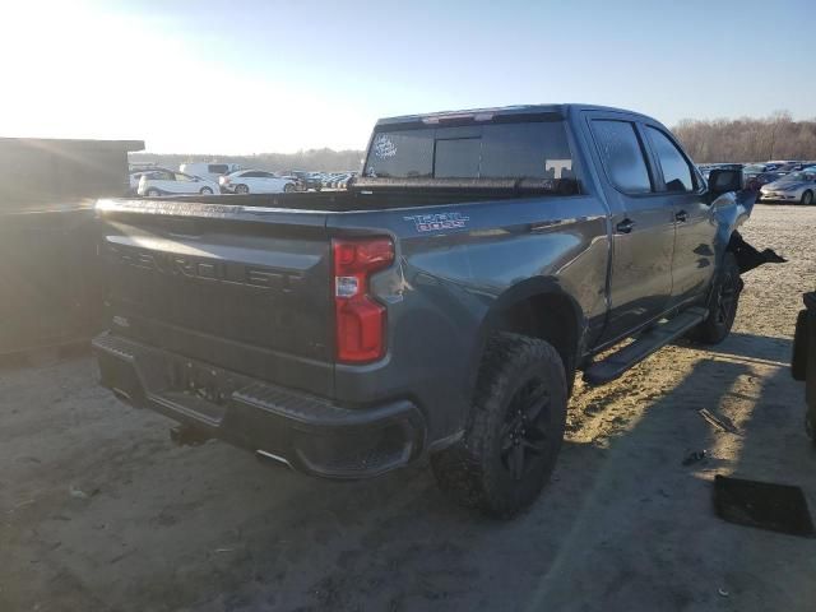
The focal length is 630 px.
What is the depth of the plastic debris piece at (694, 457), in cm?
385.4
